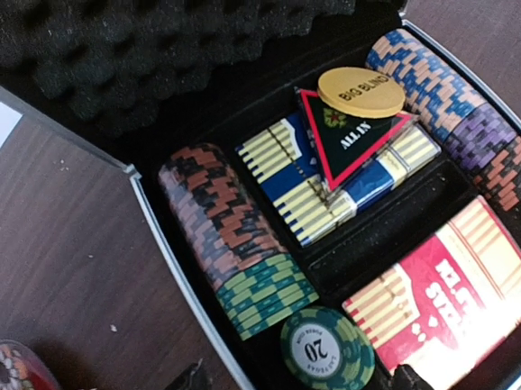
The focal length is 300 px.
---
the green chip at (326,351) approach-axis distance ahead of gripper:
2.7 centimetres
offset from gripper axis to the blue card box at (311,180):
0.6 centimetres right and 4.6 centimetres up
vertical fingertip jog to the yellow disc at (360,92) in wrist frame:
9.0 centimetres up
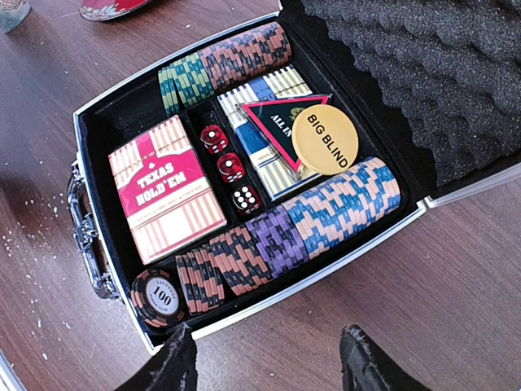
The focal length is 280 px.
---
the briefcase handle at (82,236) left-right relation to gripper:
Left
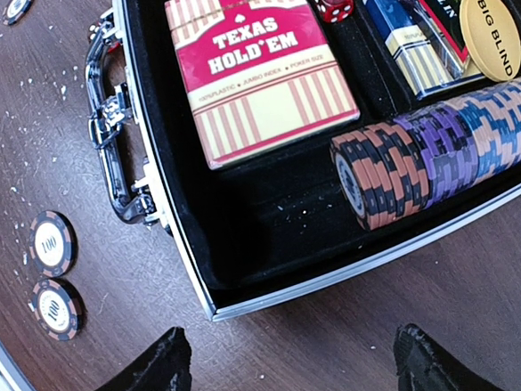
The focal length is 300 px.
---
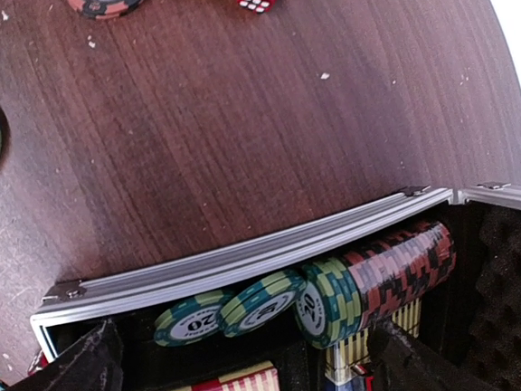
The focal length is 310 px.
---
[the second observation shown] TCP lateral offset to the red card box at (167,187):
6.8 centimetres left
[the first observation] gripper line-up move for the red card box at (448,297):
6.8 centimetres right and 0.5 centimetres up
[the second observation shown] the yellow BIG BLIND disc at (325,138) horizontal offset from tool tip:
3.7 centimetres right
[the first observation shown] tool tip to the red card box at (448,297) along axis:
3.8 centimetres
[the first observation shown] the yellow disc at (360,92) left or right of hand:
Right
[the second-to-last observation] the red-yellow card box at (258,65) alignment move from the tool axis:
1.5 centimetres left and 8.4 centimetres up
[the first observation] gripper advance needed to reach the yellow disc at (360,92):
9.7 centimetres
